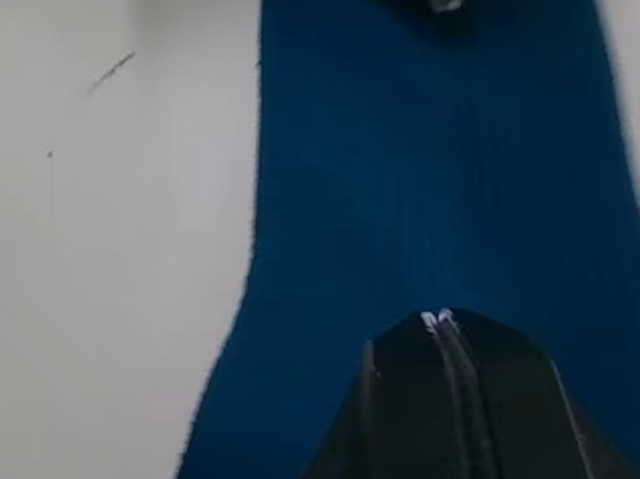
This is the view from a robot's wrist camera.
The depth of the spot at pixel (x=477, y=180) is 15.3cm.
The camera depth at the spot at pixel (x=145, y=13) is 21.6cm.
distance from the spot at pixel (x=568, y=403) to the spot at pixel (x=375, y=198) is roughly 8.0cm
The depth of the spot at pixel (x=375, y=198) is 14.5cm.
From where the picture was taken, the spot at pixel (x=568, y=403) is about 6.9cm away.
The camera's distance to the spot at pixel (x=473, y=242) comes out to 13.8cm.
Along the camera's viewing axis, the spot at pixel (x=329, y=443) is 7.1cm out.
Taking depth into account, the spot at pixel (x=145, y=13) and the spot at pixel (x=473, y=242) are 12.4cm apart.
